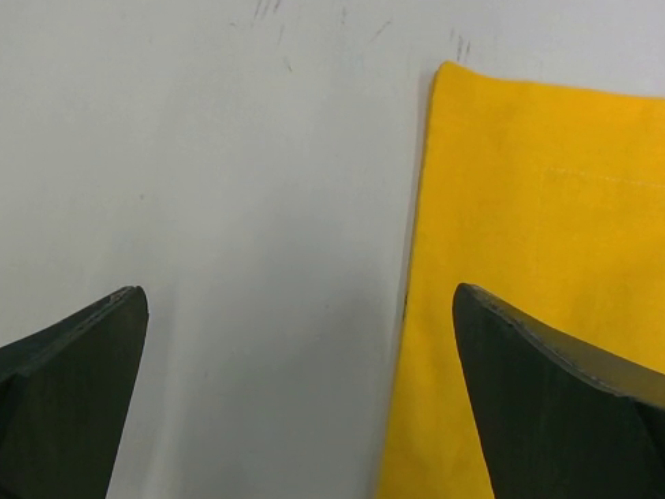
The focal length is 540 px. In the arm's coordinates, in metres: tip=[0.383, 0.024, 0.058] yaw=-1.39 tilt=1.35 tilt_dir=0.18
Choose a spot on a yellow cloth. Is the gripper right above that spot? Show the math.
Yellow cloth: pixel (574, 203)
Spot straight below the gripper: (297, 342)
Error right in the picture ≈ 0.108 m
Error up in the picture ≈ 0.055 m
Picture right, in the arm's axes = (cos(yaw), sin(yaw)) = (cos(-1.39), sin(-1.39)) = (0.180, -0.984)
Picture up, in the arm's axes = (-sin(yaw), cos(yaw)) = (0.984, 0.180)
Move = error right × picture right + error up × picture up = 0.108 × (0.180, -0.984) + 0.055 × (0.984, 0.180) = (0.074, -0.096) m
Target = tip + move = (0.383, 0.024) + (0.074, -0.096) = (0.457, -0.072) m
Distance to move = √(0.074² + (-0.096)²) = 0.121 m
Lined up (within 0.02 m)? 0.121 ≥ 0.02, so no
